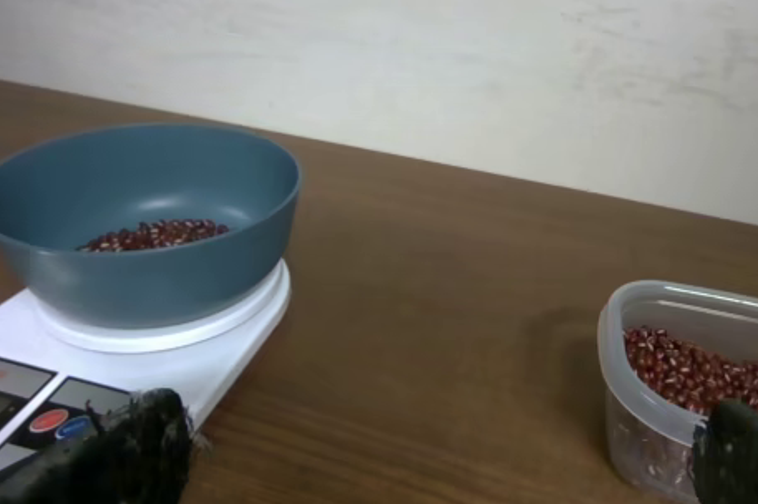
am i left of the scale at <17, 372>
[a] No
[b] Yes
[a] No
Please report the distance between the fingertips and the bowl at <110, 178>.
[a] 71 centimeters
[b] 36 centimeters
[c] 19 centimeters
[b] 36 centimeters
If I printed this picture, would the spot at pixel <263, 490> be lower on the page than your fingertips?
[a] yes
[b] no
[a] yes
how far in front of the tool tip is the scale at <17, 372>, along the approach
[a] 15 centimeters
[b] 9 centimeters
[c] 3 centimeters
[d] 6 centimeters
[a] 15 centimeters
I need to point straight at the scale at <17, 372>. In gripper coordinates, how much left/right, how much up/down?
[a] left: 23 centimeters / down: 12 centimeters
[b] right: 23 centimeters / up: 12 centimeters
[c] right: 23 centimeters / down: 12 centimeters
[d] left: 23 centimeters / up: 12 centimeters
[a] left: 23 centimeters / down: 12 centimeters
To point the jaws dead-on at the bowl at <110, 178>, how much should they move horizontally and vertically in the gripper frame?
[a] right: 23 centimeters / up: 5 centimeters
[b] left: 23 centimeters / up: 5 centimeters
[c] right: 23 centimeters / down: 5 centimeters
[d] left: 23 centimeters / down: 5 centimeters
[d] left: 23 centimeters / down: 5 centimeters
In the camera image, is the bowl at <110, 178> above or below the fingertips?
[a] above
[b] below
[a] above
